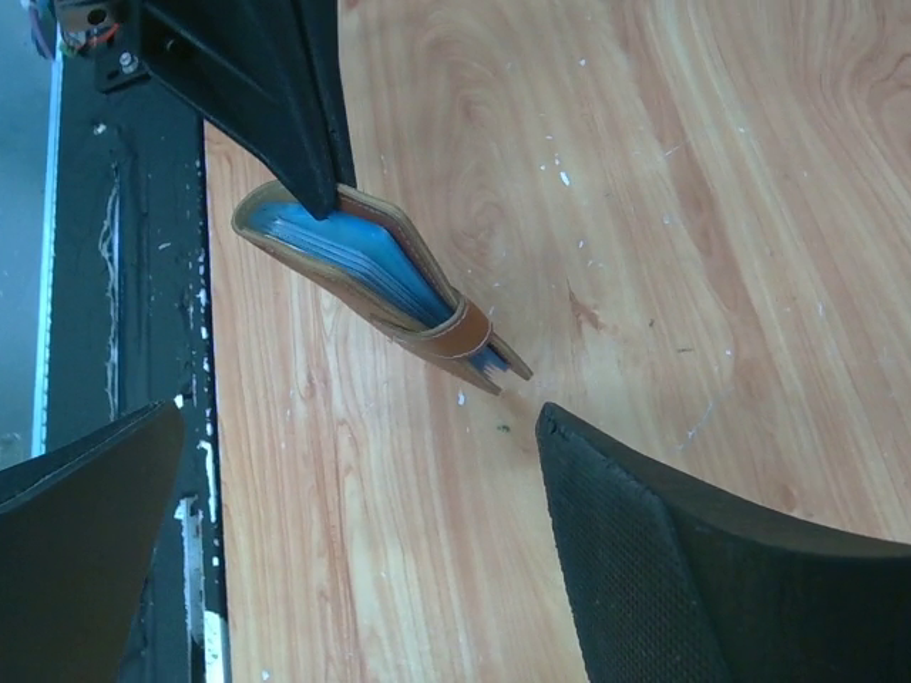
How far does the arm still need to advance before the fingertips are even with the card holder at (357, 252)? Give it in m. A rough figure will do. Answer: approximately 0.06 meters
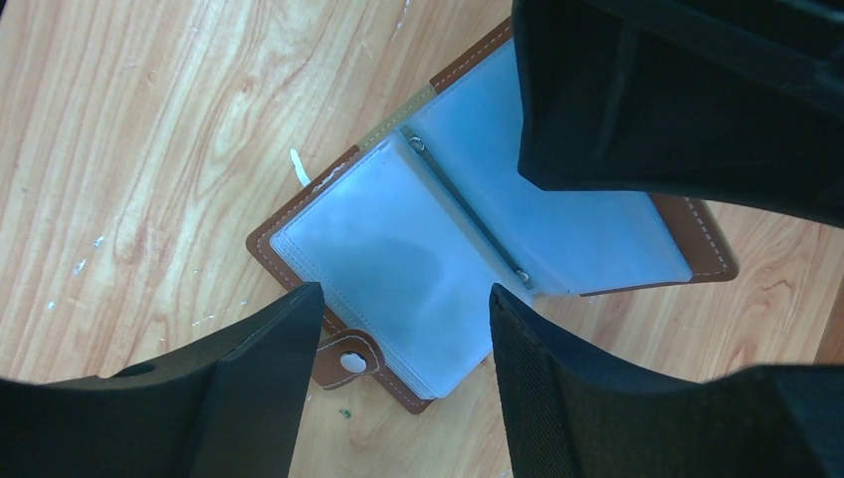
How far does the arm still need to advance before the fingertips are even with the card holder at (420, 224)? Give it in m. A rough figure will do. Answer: approximately 0.03 meters
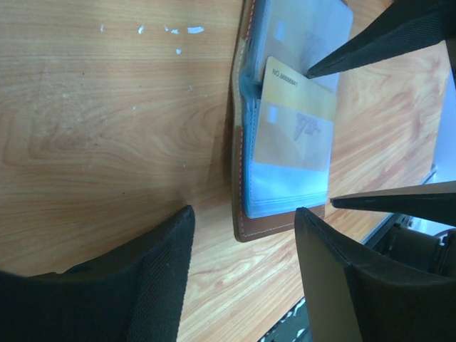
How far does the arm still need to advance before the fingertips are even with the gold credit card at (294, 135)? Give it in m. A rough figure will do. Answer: approximately 0.05 meters
